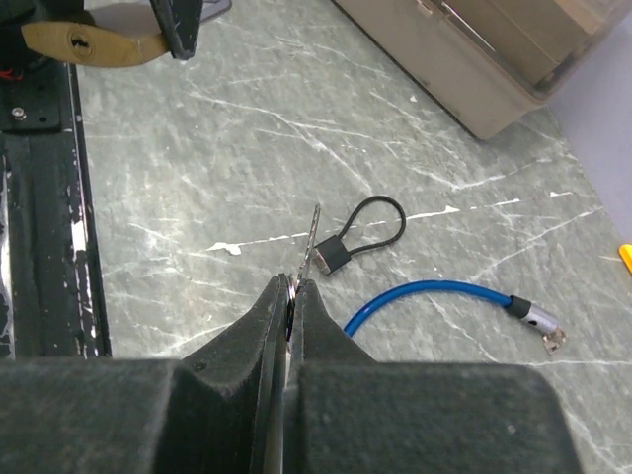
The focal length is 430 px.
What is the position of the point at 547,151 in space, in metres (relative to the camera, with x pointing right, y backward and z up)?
(0.364, -0.673, 0.134)

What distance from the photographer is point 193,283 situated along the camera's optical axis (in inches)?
16.54

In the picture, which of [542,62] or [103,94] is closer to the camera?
[103,94]

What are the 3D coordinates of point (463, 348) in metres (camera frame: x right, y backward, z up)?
(0.168, -0.490, -0.127)

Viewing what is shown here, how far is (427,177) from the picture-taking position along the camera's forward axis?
0.572 m

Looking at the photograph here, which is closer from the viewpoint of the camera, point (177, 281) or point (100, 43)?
point (100, 43)

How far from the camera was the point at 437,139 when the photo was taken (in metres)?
0.606

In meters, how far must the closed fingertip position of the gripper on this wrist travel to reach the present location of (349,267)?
0.337

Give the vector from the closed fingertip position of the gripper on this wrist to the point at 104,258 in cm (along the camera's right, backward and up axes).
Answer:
(-19.3, -25.3, -0.2)

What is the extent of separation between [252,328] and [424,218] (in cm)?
47.3

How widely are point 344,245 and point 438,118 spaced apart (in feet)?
0.877

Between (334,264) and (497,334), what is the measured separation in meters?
0.221

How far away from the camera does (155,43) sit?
0.171m

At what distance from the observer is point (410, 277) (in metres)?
0.504

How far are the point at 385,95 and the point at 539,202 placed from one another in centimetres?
27.3

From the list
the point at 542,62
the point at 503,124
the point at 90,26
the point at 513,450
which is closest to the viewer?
the point at 513,450

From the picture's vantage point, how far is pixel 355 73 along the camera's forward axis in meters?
0.605

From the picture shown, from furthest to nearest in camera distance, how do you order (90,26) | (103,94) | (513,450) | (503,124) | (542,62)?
(503,124) → (542,62) → (103,94) → (90,26) → (513,450)

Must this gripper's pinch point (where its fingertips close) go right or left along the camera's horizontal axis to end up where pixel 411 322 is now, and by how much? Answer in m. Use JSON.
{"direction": "right", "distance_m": 0.114}

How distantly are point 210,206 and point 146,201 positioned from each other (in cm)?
6.5

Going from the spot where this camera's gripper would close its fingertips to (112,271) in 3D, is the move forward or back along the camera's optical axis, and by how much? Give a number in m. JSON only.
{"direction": "forward", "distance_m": 0.251}

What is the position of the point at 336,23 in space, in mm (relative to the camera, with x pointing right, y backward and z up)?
(30, -633, 318)

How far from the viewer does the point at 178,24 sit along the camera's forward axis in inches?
6.85

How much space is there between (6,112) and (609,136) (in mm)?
783

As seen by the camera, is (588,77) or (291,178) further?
(588,77)

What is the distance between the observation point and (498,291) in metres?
0.521

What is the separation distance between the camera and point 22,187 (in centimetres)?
40.1
